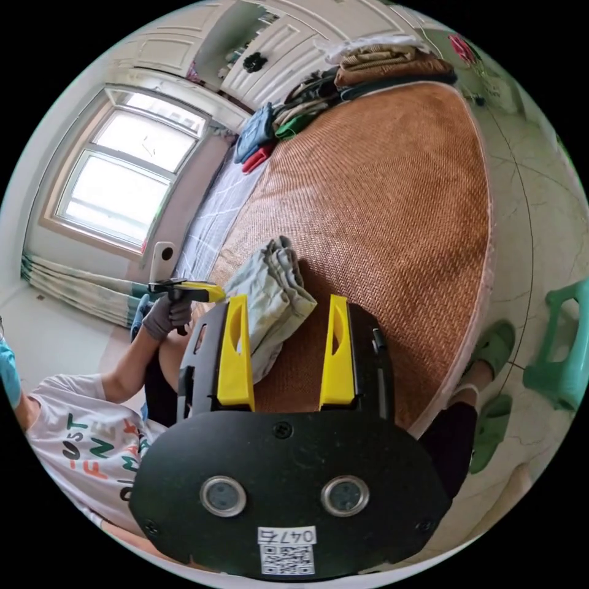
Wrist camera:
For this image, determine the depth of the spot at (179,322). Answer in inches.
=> about 13.3 inches
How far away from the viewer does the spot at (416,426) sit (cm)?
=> about 10.2 centimetres
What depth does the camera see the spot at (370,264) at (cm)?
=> about 17.8 centimetres
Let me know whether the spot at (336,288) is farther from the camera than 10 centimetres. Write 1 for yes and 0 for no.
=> 1
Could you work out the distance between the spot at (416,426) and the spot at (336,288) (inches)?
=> about 6.6 inches
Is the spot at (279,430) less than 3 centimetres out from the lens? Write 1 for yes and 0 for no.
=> 0
